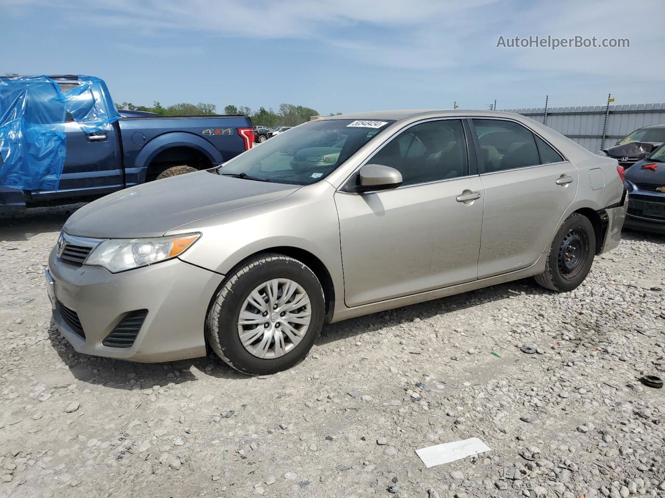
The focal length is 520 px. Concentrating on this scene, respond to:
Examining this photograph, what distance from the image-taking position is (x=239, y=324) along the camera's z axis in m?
3.10

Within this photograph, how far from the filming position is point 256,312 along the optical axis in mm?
3170

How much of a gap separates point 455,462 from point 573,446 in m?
0.63

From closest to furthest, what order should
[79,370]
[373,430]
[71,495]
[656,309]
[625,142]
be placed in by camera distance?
1. [71,495]
2. [373,430]
3. [79,370]
4. [656,309]
5. [625,142]

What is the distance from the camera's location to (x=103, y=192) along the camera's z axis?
24.4ft

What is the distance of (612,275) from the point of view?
18.2 feet

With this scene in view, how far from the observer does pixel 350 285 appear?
3.50 metres

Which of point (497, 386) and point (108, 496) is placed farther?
point (497, 386)

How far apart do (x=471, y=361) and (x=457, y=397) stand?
52cm

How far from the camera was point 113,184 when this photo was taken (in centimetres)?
741

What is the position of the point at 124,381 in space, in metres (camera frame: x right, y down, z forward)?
(-1.30, 0.83, 3.22)

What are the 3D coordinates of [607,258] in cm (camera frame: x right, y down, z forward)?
(336, 12, 630)

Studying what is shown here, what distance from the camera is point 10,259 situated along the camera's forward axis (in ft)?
19.4

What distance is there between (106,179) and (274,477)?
20.2 ft

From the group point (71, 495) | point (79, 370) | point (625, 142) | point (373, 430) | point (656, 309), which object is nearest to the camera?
point (71, 495)

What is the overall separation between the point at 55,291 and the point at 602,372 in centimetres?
357

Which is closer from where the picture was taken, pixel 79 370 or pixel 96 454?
pixel 96 454

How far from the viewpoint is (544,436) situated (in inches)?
106

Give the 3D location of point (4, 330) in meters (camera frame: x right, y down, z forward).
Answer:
(-2.48, 0.62, 3.91)

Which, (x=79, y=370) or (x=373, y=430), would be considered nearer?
(x=373, y=430)

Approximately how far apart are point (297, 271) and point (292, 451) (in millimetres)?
1088

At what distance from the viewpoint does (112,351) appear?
2971 mm

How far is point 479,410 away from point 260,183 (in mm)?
2080
